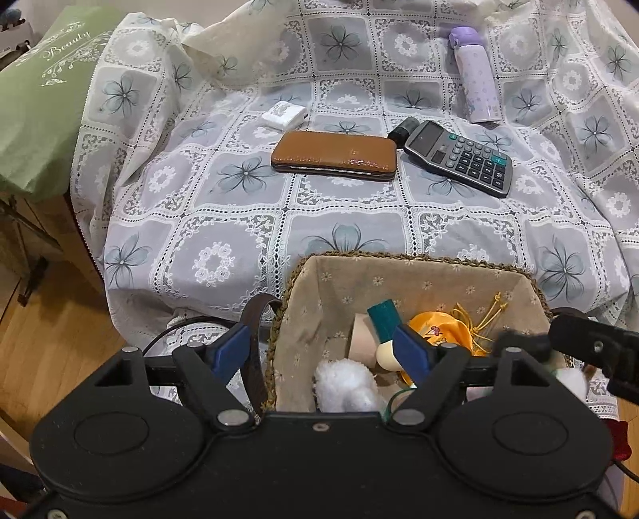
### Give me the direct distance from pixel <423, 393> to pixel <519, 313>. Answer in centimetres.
23.8 centimetres

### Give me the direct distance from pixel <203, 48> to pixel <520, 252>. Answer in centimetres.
60.6 centimetres

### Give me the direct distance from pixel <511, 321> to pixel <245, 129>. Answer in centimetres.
44.9 centimetres

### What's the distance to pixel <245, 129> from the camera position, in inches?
17.0 inches

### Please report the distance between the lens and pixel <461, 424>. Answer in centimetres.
5.3 centimetres

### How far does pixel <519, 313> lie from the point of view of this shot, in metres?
0.240 metres

